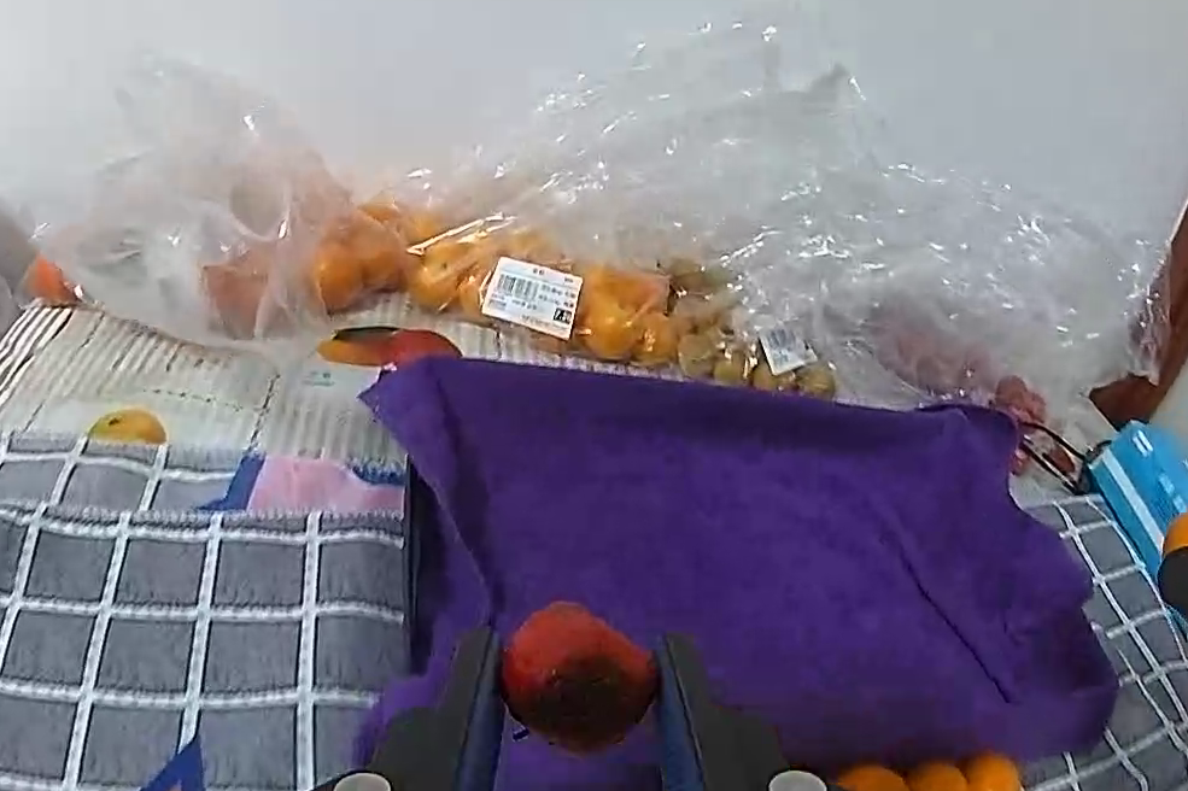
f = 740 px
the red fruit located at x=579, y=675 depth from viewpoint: 10.8 cm
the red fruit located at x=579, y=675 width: 2.4 cm
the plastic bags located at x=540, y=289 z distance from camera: 43.1 cm
